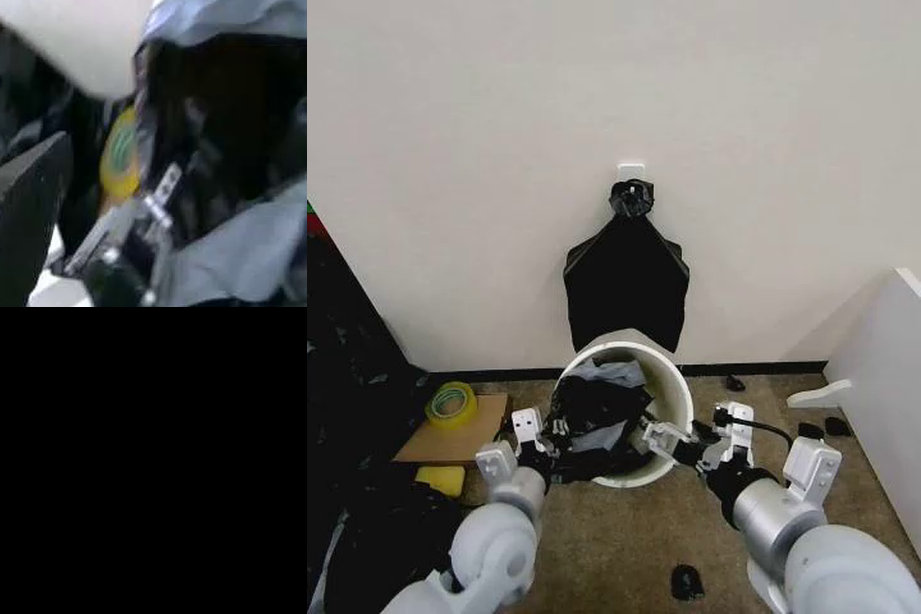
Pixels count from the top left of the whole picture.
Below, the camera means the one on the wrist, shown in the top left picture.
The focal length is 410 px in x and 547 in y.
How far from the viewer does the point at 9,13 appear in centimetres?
74.3

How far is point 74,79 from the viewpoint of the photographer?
85.7 cm

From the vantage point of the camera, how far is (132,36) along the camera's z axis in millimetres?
726

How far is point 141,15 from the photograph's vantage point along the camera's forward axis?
0.683m

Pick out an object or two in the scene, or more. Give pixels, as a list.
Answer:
- bag [269,174]

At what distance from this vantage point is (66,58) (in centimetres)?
81.0

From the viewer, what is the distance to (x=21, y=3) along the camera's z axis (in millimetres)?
720

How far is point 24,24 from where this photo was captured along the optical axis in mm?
759

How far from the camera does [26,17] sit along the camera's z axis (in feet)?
2.439
